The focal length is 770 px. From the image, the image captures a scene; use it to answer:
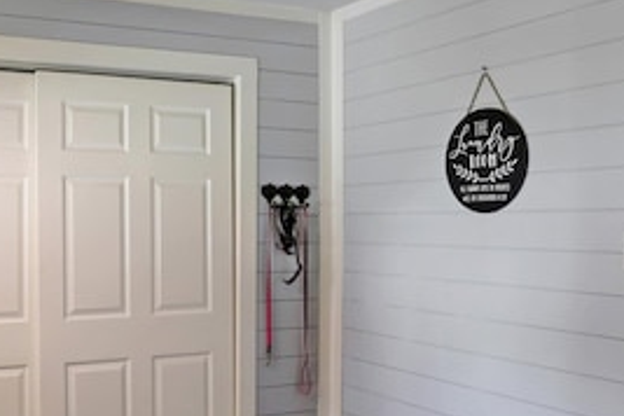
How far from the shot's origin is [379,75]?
3.51m

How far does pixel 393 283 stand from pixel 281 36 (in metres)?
1.24

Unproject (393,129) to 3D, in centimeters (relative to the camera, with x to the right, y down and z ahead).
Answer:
(33, -33, 343)

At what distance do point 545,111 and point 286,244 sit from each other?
1285 mm

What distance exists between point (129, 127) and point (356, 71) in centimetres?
108

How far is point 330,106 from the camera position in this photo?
12.2 feet

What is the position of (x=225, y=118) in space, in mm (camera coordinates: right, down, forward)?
(-405, -409, 3505)

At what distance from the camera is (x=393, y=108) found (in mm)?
3434

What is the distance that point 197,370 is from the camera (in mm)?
3413

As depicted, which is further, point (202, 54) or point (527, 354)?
point (202, 54)

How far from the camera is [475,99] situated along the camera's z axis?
10.1 feet

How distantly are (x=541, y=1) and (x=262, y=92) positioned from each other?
4.03 feet

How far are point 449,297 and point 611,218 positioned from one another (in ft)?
2.39

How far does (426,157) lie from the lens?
3.27m

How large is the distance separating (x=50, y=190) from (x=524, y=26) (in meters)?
1.88

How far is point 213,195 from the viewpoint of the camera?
346 centimetres

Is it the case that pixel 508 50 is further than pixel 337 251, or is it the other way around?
pixel 337 251

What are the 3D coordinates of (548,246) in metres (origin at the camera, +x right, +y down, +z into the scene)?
(0.77, 0.13, 2.81)

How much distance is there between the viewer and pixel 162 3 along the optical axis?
3287 millimetres

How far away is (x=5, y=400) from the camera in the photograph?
9.72 ft
